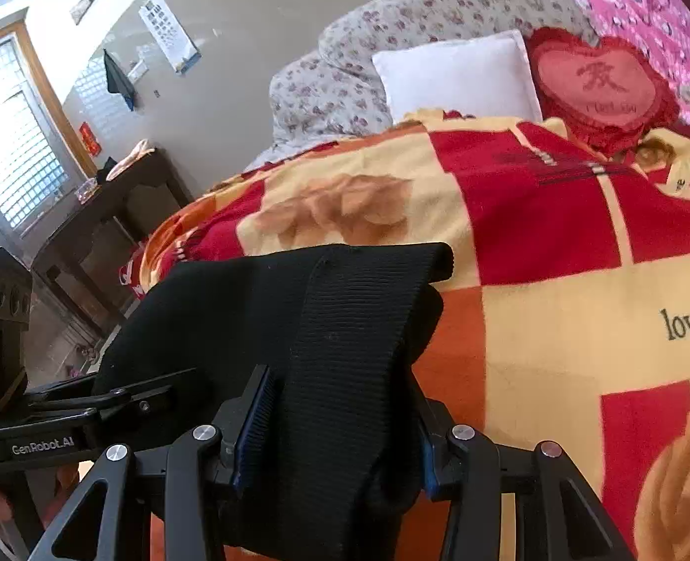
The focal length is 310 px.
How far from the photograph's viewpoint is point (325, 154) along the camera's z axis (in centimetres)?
45.5

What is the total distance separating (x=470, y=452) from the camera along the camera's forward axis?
65 mm

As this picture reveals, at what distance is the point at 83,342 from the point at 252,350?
239.9cm

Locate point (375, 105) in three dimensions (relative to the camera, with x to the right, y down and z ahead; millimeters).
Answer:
(90, -476, 737)

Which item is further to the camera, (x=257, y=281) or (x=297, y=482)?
(x=257, y=281)

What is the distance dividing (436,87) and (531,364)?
655 millimetres

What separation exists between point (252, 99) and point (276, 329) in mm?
1369

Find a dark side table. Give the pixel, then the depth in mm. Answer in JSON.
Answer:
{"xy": [95, 211], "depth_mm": 1125}

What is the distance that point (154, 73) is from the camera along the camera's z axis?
3.662 ft

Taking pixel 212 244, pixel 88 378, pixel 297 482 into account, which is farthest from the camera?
pixel 212 244

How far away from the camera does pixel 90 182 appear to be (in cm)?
131.4

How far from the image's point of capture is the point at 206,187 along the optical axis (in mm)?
1602

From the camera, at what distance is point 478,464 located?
0.061m

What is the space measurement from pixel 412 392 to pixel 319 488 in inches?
1.73

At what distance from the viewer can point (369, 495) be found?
3.04 inches

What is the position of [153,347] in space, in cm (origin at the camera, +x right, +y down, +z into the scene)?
(-10.6, 3.6, 14.3)

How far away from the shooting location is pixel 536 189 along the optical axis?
205 mm

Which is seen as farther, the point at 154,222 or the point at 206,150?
the point at 154,222
